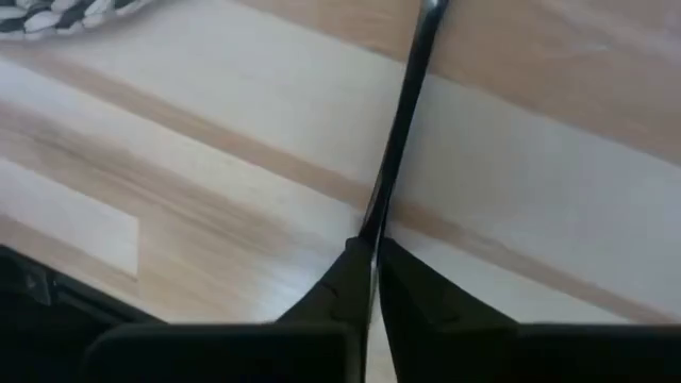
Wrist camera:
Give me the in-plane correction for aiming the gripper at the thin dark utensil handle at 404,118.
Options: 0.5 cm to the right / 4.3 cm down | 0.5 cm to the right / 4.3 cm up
0.5 cm to the right / 4.3 cm up
